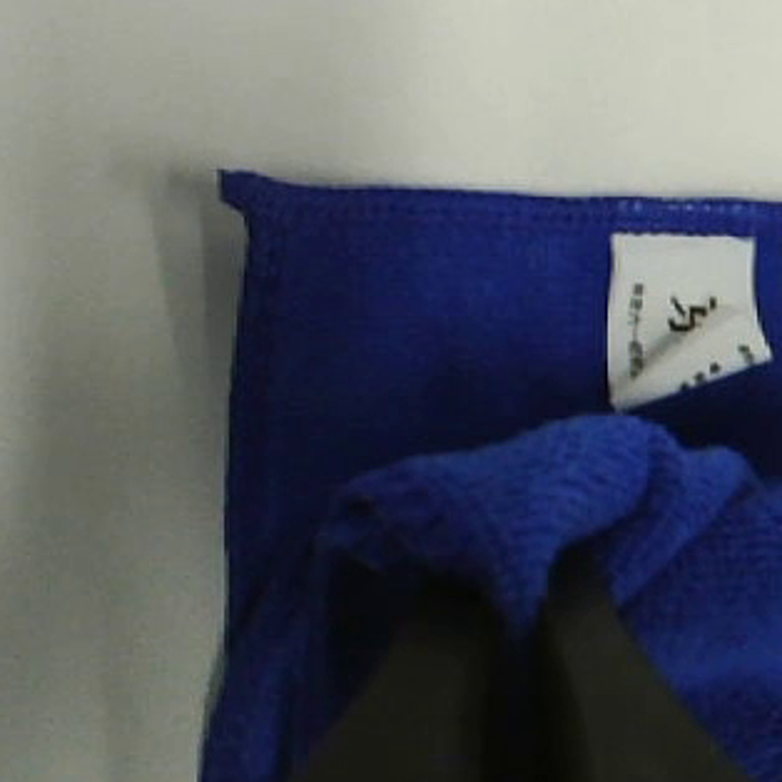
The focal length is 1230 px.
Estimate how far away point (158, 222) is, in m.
0.167
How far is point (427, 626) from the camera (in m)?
0.100
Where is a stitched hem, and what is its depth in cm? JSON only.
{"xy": [461, 200], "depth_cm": 18.2}
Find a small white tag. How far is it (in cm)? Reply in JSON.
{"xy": [683, 317], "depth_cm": 19.5}
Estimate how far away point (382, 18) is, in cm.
18.0
